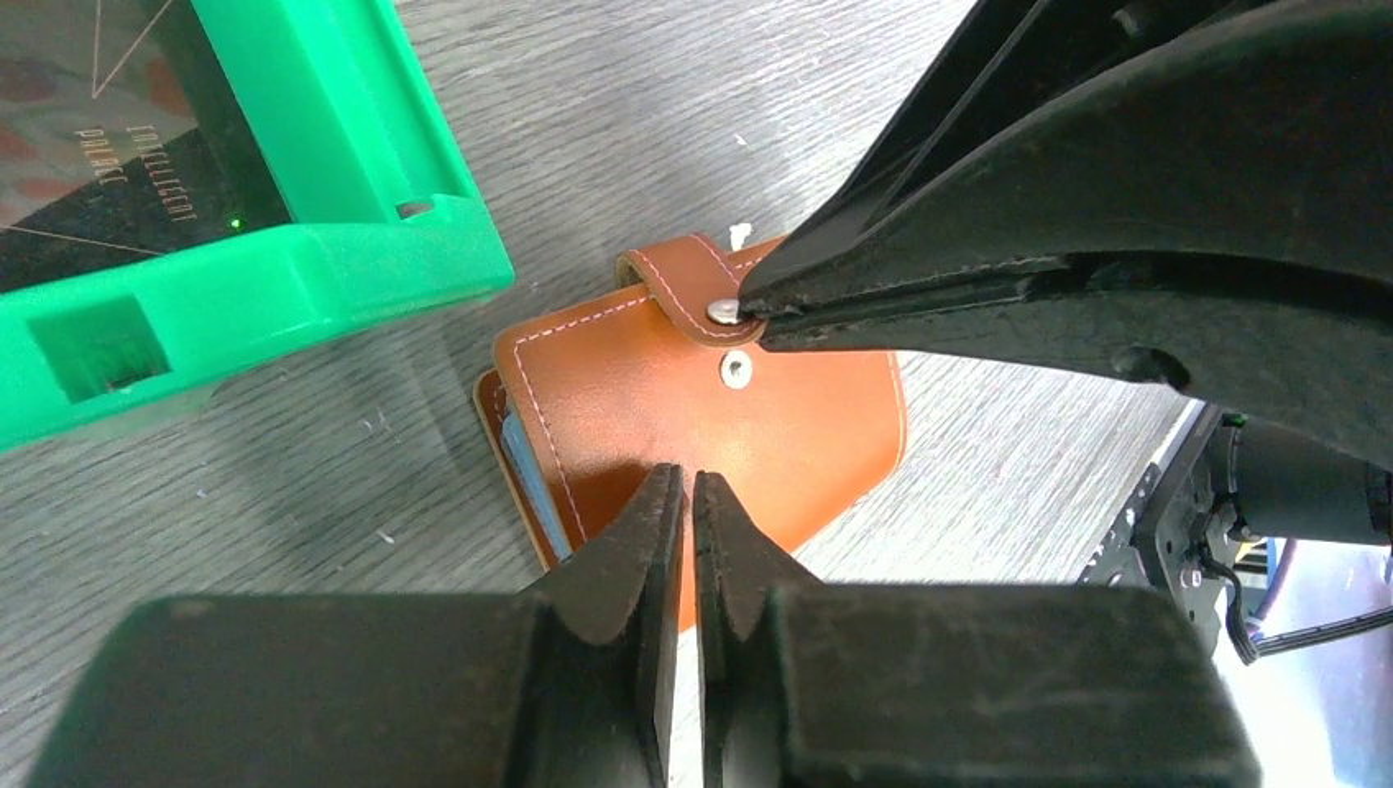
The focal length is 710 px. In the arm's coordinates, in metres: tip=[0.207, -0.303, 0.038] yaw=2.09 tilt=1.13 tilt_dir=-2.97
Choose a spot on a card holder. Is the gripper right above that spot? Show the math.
Card holder: pixel (636, 384)
Going straight down, the gripper lands at: (684, 483)
Error right in the image ≈ -0.011 m
Error up in the image ≈ 0.020 m
Image right, in the arm's axes = (cos(yaw), sin(yaw)) = (cos(2.09), sin(2.09)) = (-0.496, 0.868)
Image up, in the arm's axes = (-sin(yaw), cos(yaw)) = (-0.868, -0.496)
Move = error right × image right + error up × image up = -0.011 × (-0.496, 0.868) + 0.020 × (-0.868, -0.496) = (-0.012, -0.019) m
Target = tip + move = (0.207, -0.303) + (-0.012, -0.019) = (0.195, -0.322) m
Distance to move = √((-0.012)² + (-0.019)²) = 0.022 m
Lined up (within 0.02 m)? 0.022 ≥ 0.02, so no
